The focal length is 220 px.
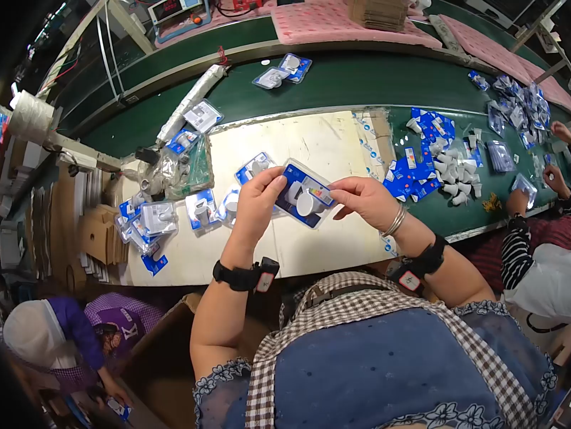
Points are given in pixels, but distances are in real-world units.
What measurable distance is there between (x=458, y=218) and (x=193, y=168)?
2.442ft

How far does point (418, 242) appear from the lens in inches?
10.51

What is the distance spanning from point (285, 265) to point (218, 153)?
0.33 metres

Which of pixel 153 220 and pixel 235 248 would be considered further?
pixel 153 220

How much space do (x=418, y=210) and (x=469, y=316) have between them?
348mm

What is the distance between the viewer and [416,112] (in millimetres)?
508

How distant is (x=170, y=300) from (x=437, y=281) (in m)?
0.81

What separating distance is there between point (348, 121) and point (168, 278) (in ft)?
2.13

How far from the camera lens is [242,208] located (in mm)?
317

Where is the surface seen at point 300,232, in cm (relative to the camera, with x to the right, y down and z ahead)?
(3.4, 4.2, 51.3)

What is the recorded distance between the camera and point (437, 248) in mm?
261

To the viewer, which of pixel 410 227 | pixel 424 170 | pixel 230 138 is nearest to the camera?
pixel 410 227

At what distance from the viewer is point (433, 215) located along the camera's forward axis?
0.49 meters

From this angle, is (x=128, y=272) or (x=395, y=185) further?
(x=128, y=272)

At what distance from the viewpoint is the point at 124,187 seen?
1.899 ft

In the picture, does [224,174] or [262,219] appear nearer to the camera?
[262,219]

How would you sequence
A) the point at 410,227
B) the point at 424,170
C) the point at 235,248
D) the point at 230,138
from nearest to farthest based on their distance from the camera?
the point at 410,227 → the point at 235,248 → the point at 424,170 → the point at 230,138

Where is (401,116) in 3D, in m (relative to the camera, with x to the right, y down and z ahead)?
(0.321, -0.278, 0.512)

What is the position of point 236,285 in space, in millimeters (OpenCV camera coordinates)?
(-75, 106, 313)

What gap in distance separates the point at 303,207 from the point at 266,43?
520 mm

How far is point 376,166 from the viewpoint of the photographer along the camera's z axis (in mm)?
513

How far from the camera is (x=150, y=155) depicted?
48.0 cm

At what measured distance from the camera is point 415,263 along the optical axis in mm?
281
